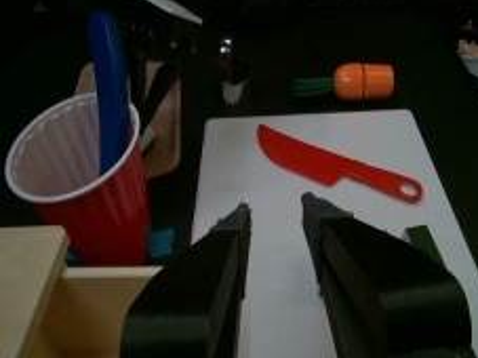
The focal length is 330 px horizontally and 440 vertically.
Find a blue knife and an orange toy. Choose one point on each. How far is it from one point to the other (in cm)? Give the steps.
Blue knife: pixel (106, 89), depth ≈ 25.1 cm
Orange toy: pixel (363, 81), depth ≈ 39.3 cm
Offset in the image plane ≈ 24.2 cm
Depth offset = 39.3 - 25.1 = 14.2 cm
Straight-line distance = √(offset in the image plane² + depth offset²) = √(24.2² + 14.2²) = 28.1 cm
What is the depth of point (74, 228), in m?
0.227
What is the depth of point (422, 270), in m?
0.079
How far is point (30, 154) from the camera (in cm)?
24.7
